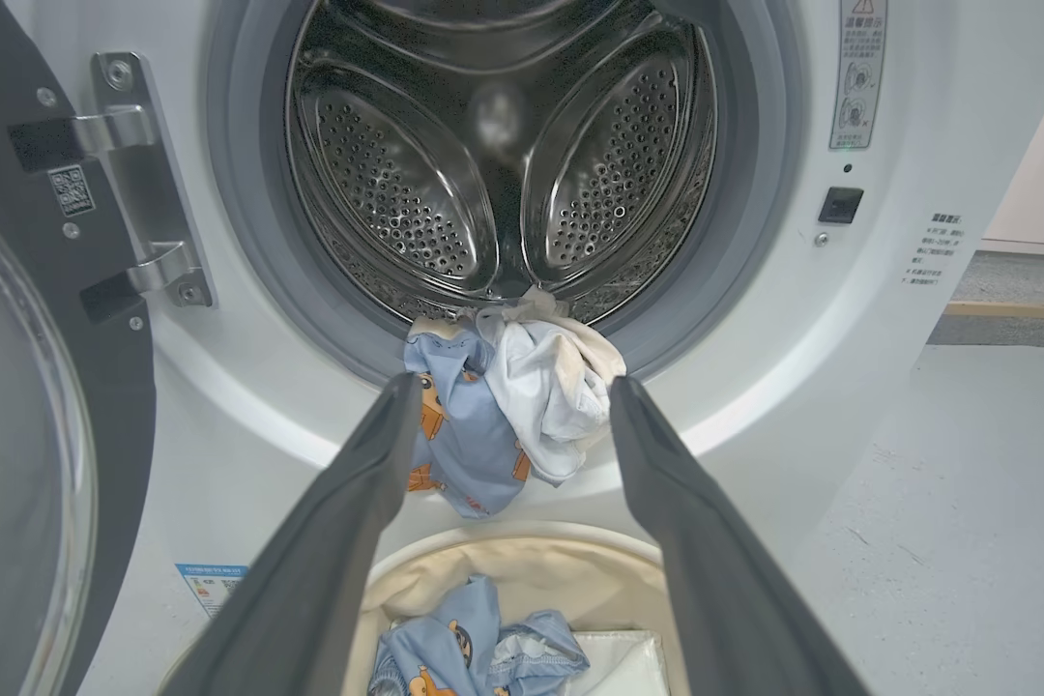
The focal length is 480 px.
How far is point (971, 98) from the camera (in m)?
0.243
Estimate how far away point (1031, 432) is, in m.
0.857
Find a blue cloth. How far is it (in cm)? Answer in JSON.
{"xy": [449, 653], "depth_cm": 35.3}
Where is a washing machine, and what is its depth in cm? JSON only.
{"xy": [238, 180], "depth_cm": 26.1}
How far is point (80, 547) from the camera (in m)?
0.154
